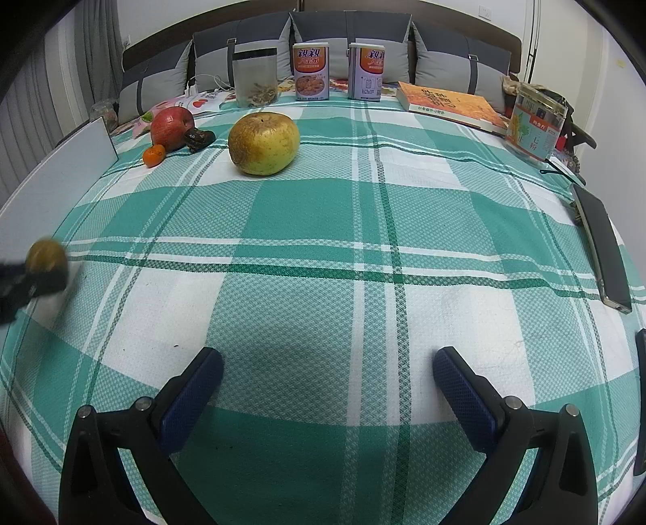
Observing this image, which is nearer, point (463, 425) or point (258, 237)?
point (463, 425)

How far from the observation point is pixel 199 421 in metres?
0.089

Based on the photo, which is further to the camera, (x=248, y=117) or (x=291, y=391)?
(x=248, y=117)

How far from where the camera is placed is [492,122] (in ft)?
1.022

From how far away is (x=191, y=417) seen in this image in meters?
0.070

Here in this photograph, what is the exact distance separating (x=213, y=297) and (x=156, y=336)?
0.042m

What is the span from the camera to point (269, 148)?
173 millimetres

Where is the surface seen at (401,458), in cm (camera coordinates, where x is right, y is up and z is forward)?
(3.2, -7.6, 8.1)

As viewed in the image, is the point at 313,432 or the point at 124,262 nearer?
the point at 313,432

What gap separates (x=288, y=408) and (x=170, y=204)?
19.6 centimetres

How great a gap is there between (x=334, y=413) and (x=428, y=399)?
42mm

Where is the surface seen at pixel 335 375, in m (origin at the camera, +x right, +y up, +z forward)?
(0.004, -0.044, 0.105)

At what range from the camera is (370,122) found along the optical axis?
28.7cm

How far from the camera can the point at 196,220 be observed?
0.554ft

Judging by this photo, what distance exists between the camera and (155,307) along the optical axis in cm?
12.4

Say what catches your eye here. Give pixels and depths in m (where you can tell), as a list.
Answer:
- white board [52,181]
- dark shrivelled fruit [200,137]: 0.239 m
- dark phone [601,245]
- book [447,105]: 0.329 m
- clear jar [256,77]
- large yellow pear-like fruit [264,143]: 0.169 m

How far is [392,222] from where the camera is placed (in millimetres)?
164

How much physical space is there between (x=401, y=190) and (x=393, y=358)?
136mm
